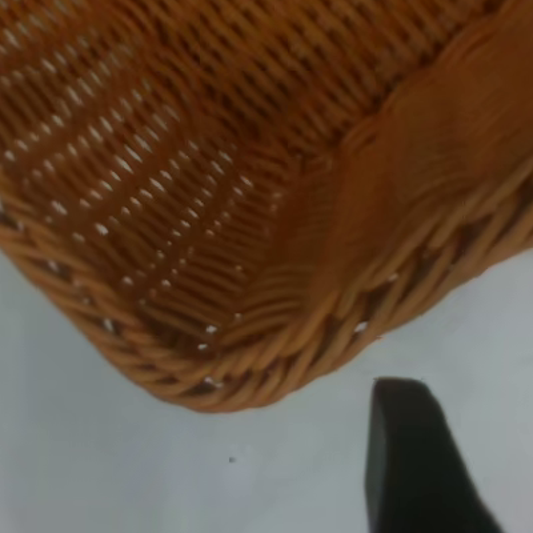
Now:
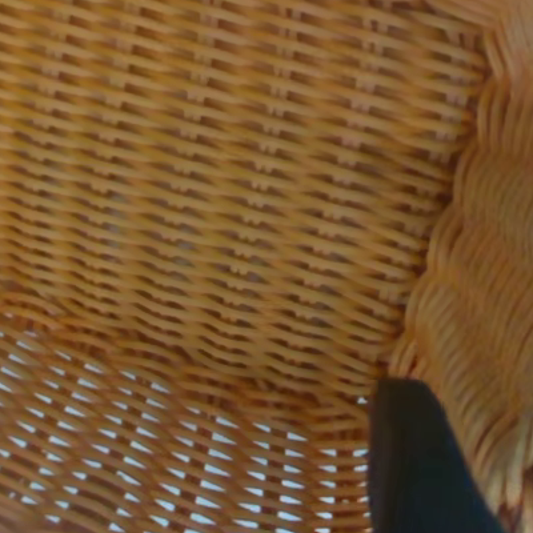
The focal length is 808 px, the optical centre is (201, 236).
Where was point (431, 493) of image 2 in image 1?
on the gripper
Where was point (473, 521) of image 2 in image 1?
on the gripper
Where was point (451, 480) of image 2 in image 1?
on the gripper
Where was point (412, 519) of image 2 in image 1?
on the gripper
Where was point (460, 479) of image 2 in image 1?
on the gripper
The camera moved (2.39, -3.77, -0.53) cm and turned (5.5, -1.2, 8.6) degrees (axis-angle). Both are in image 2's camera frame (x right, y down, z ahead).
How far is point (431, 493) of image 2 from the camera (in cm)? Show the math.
Match in image 1: it moves with the camera, so can't triangulate
Depth ~ 9.3 cm
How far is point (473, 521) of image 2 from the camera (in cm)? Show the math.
Match in image 1: it moves with the camera, so can't triangulate
Depth ~ 8.8 cm
